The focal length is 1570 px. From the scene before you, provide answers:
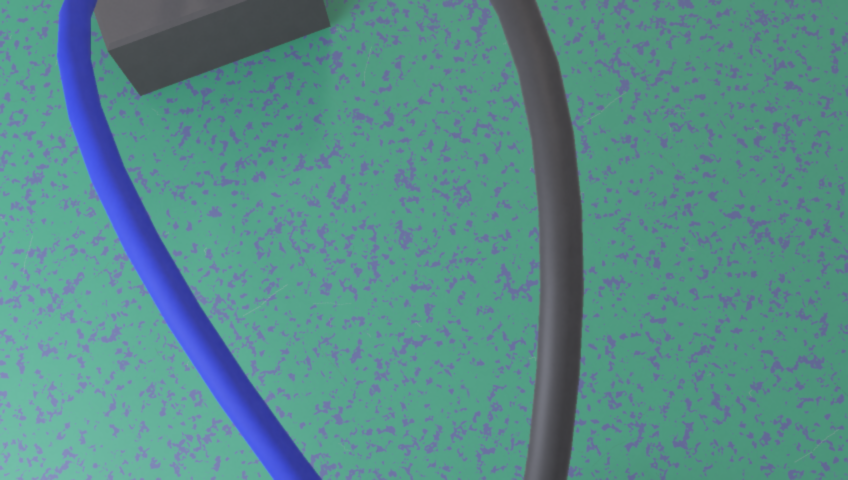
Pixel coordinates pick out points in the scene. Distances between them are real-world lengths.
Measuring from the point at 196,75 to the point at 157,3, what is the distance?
63 millimetres

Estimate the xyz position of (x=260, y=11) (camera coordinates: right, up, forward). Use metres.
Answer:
(-0.066, 0.092, 0.631)

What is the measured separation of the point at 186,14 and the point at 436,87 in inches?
4.57

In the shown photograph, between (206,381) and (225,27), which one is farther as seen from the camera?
(225,27)

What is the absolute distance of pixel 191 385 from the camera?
0.648 metres

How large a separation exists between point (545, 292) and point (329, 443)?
295 millimetres

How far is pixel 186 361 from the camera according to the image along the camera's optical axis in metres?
0.650

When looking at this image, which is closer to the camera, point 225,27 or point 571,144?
point 571,144

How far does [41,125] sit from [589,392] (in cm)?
25.9

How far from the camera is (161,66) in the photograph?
2.127ft

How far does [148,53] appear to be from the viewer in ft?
2.067

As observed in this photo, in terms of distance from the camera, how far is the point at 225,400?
39.1 cm

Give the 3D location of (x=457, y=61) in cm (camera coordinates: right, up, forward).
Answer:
(1.4, 7.7, 67.2)

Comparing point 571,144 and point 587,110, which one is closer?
point 571,144

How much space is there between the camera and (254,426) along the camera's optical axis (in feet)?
1.278

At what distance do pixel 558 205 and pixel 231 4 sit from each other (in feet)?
0.940

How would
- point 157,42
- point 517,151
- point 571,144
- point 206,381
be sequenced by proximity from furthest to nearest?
1. point 517,151
2. point 157,42
3. point 206,381
4. point 571,144

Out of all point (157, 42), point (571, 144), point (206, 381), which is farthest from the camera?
point (157, 42)

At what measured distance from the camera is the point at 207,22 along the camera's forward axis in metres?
0.622

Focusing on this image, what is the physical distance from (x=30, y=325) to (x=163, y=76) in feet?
0.388

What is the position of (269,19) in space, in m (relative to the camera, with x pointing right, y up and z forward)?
(-0.063, 0.090, 0.642)

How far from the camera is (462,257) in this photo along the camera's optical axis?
25.76 inches

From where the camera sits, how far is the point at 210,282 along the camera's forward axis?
656mm
